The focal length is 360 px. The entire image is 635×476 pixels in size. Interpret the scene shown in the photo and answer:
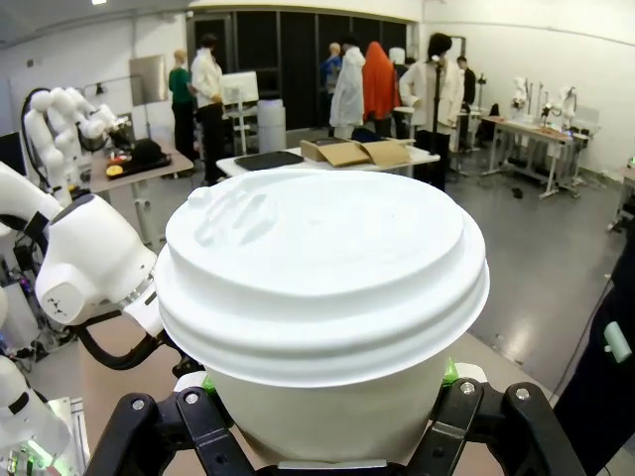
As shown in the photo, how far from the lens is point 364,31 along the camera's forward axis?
6.568m

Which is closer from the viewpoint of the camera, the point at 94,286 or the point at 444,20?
the point at 94,286

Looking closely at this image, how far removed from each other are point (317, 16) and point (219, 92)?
3662 millimetres

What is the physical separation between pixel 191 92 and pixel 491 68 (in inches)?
212.04

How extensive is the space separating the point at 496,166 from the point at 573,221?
1.877 meters

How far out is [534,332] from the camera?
1.911 m

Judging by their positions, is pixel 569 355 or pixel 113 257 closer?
pixel 113 257

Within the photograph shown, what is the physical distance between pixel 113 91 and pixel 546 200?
6.590 metres

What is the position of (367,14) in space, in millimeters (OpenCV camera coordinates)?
(1040, -4812, 6372)

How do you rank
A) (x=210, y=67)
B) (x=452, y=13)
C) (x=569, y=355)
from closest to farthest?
1. (x=569, y=355)
2. (x=210, y=67)
3. (x=452, y=13)

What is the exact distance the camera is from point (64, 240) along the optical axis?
1.149 ft

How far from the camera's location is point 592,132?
4046 millimetres

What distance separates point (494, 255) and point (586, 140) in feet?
11.207

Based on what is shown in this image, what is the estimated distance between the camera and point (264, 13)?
566.8cm

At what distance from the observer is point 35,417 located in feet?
1.680

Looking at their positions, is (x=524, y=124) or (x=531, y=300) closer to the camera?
(x=531, y=300)

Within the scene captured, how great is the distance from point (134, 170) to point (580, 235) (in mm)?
3900

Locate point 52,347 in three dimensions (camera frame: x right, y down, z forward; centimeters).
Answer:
(-174.5, 66.4, 186.1)

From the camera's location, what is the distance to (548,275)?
8.043 feet

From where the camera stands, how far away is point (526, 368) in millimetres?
1669

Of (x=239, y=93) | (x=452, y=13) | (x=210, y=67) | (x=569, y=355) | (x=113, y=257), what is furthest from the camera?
(x=452, y=13)

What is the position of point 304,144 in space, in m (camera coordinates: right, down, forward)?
(-0.072, -0.554, 1.905)

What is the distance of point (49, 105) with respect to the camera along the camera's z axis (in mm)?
1419
